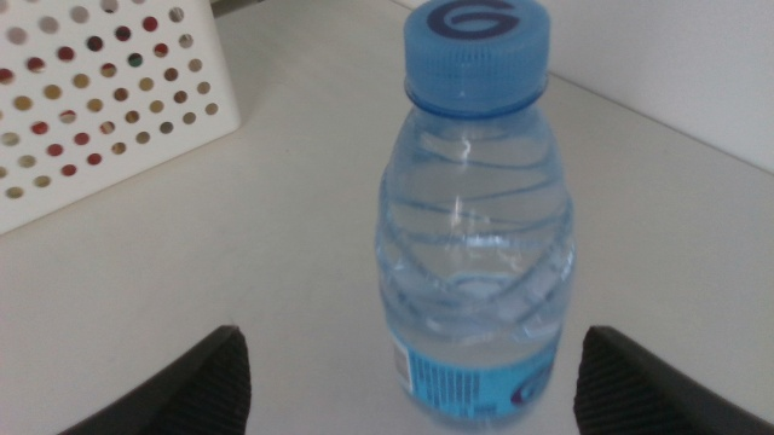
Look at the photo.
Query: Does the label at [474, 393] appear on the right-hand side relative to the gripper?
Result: yes
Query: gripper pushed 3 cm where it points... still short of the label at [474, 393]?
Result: yes
